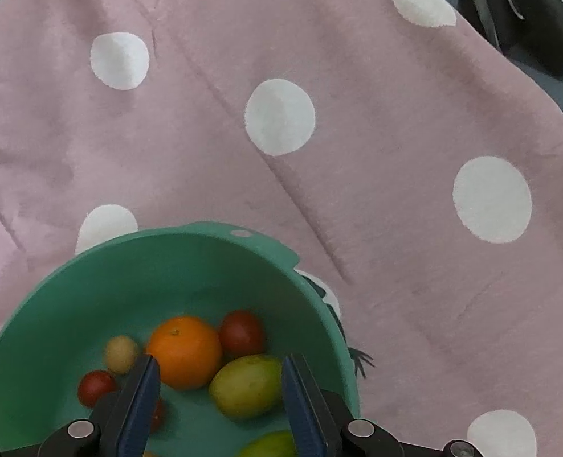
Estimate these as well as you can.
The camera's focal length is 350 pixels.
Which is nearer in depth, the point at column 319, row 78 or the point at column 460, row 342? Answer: point at column 460, row 342
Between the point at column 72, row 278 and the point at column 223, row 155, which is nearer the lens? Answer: point at column 72, row 278
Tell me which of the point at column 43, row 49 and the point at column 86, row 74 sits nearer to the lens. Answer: point at column 43, row 49
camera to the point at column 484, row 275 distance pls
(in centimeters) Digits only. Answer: 23.1
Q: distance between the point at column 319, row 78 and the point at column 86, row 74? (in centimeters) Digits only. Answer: 21.6
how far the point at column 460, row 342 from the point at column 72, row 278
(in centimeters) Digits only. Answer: 26.1
